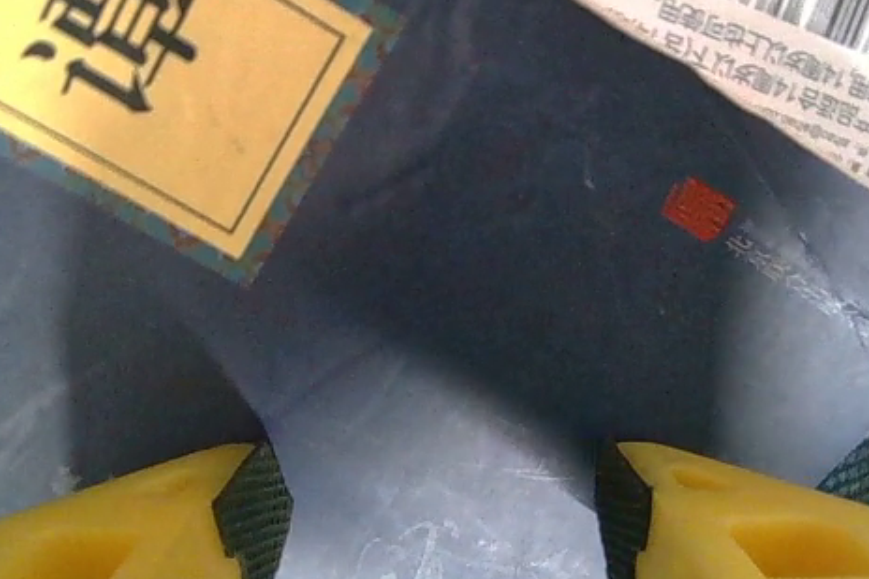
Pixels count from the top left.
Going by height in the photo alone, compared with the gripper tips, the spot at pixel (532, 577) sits lower.
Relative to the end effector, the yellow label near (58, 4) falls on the left.
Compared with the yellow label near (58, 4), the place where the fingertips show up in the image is lower.
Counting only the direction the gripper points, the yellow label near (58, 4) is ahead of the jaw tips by 0.015 metres.
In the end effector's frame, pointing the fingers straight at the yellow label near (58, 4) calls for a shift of 0.043 metres to the left and 0.057 metres up.
